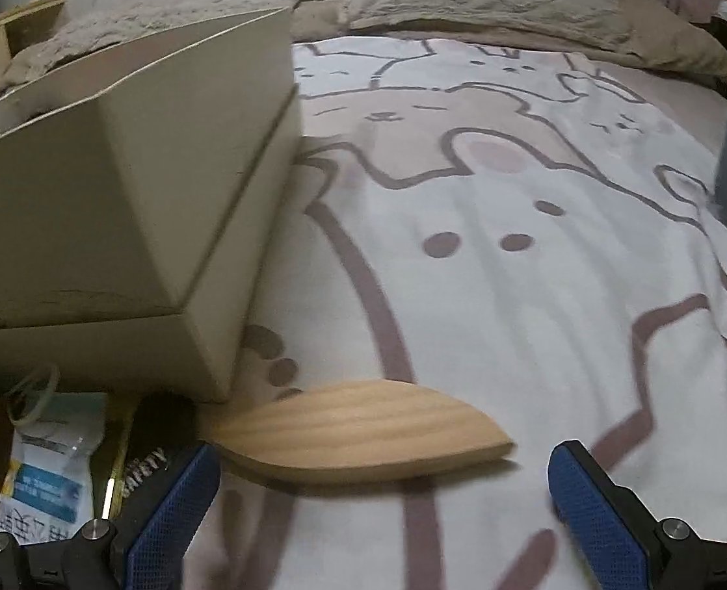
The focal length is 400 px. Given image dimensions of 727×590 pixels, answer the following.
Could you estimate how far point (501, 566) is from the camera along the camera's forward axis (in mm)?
91

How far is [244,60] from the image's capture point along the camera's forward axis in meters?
0.16

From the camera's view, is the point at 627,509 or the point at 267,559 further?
the point at 267,559

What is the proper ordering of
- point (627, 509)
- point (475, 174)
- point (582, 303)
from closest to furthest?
point (627, 509)
point (582, 303)
point (475, 174)

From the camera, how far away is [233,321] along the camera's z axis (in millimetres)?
157

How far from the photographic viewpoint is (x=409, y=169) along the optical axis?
267 millimetres

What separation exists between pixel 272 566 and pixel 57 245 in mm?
113

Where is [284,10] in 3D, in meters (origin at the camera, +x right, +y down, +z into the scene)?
(-0.057, -0.199, 0.224)

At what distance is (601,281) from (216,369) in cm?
18.0

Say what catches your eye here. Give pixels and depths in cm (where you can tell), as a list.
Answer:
- blue-white packet (51,468)
- black tube (149,462)
- cream box (90,208): 8.5 cm

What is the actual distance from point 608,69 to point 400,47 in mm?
401

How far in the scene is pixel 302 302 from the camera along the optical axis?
177 millimetres

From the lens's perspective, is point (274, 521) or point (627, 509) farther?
point (274, 521)

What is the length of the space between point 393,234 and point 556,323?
95 millimetres

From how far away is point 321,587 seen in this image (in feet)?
0.30

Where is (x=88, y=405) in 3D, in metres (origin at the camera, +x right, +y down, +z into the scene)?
(-0.103, 0.038, 0.119)

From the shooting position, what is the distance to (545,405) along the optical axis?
0.427 feet

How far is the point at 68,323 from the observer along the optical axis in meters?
0.11
